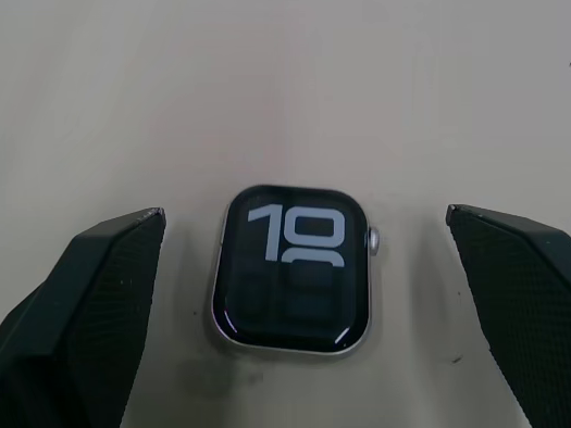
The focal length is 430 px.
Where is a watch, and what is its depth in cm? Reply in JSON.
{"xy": [290, 291], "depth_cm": 9.8}
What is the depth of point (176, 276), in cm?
11.1
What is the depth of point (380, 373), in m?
0.10
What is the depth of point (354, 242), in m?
0.10
